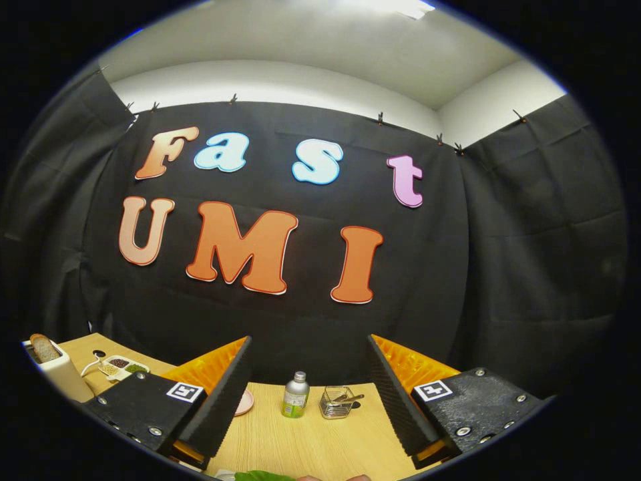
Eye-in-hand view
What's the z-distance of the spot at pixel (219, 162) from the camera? Roughly 76.1 cm.
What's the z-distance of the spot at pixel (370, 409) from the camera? Roughly 43.4 cm.
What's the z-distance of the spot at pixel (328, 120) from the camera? Roughly 86.5 cm.
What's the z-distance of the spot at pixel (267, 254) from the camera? Roughly 71.0 cm.
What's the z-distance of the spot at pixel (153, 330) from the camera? Roughly 60.1 cm.
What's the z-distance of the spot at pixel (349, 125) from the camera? Roughly 87.2 cm.
